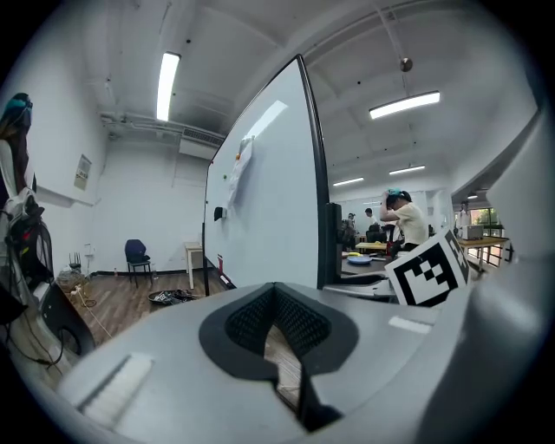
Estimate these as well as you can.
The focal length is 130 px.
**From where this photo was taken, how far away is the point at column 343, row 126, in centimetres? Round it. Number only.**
264

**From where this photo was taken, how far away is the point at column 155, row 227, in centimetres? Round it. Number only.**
224

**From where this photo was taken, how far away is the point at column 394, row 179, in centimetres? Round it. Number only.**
400

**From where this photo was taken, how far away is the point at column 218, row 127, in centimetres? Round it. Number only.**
250

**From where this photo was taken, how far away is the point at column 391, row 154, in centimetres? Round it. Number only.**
343

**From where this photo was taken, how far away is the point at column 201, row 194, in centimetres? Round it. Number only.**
296

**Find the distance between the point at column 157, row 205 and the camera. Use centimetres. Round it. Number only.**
227

